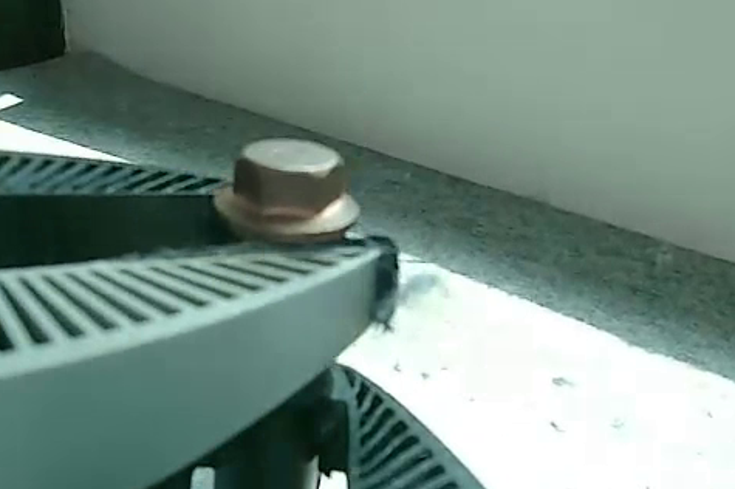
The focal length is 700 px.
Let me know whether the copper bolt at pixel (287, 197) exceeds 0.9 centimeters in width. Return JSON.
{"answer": true}
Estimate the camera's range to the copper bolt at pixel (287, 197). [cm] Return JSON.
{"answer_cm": 10.3}
